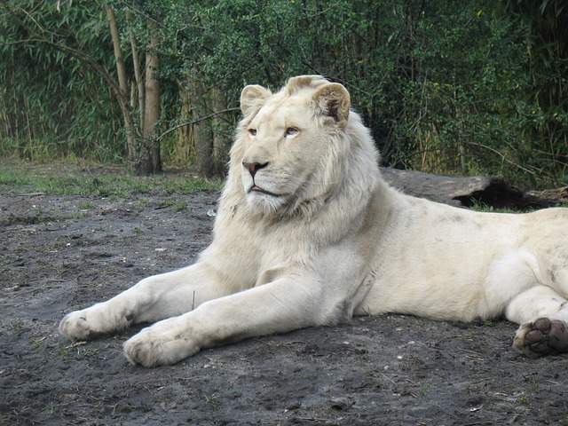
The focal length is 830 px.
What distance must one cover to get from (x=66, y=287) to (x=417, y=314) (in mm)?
2222

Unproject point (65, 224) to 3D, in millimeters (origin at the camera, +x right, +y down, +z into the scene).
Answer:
(-1950, 99, 7434)

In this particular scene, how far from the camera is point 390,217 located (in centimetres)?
475

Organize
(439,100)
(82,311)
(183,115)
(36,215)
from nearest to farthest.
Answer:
(82,311) → (36,215) → (439,100) → (183,115)

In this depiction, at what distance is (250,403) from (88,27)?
11131 millimetres

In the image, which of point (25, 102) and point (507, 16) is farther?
point (25, 102)

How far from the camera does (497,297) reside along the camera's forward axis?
14.8ft

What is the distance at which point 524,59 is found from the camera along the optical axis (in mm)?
9531

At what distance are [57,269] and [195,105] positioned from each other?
4.95 m

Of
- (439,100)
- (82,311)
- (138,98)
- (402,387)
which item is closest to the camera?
(402,387)

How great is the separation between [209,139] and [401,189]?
12.8 ft

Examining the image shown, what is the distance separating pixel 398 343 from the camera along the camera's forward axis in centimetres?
410

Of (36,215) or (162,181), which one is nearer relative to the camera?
(36,215)

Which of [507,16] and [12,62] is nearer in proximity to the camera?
[507,16]

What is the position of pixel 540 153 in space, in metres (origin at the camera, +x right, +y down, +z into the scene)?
(3.04, -0.70, 9.89)

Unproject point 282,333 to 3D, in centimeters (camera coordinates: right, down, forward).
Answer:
(-1, 60, 415)

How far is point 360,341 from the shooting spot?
411 cm

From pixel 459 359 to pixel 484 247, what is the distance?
0.95 metres

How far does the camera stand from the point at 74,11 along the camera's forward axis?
13.5 m

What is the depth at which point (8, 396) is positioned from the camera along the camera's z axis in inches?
137

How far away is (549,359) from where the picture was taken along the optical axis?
12.6 feet

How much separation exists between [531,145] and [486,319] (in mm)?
5958

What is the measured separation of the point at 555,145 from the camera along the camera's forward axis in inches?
395
